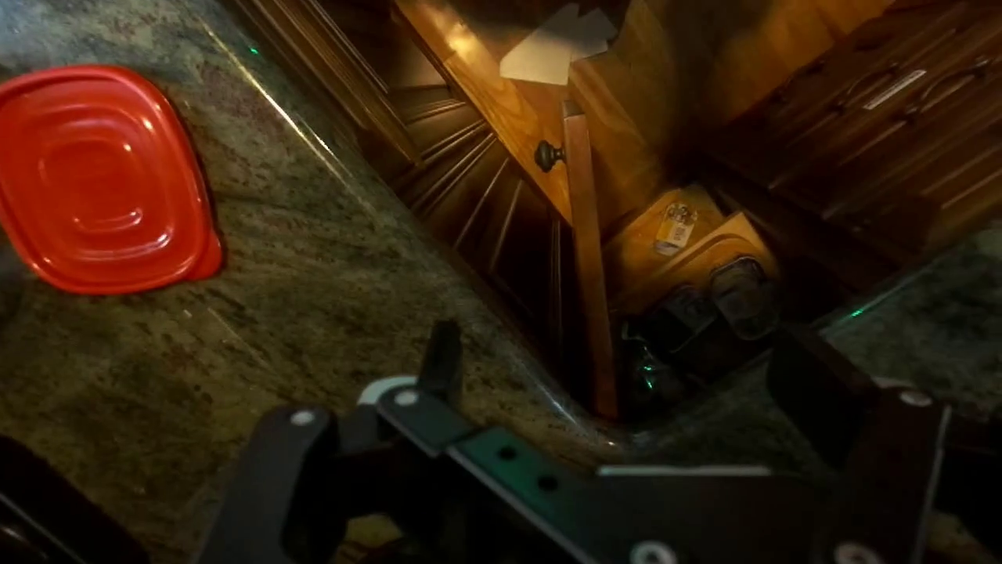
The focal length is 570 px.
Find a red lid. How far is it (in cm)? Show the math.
Location: (102, 180)
Edge pixels: (78, 66), (125, 293)
Span in the image = √((125 − 78)² + (293 − 66)²) = 232 px
Physical span ≈ 15.6 cm
Distance = focal length × physical span ÷ span in the image = 570 × 15.6 ÷ 232 = 38.3 cm
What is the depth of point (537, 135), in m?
1.267
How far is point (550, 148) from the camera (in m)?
1.275
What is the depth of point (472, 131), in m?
1.135
